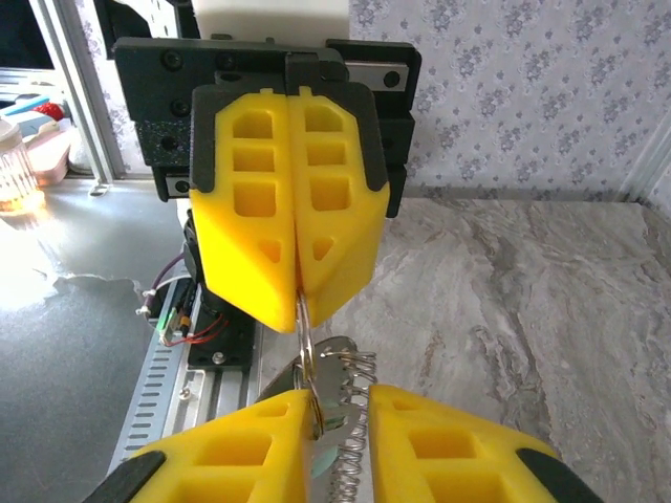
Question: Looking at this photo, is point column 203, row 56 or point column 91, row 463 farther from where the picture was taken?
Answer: point column 91, row 463

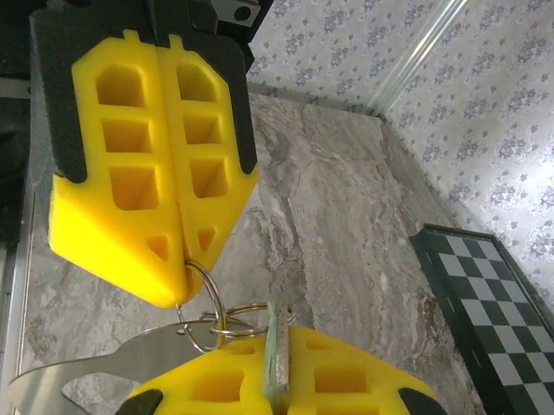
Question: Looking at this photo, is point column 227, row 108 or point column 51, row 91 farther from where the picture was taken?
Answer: point column 227, row 108

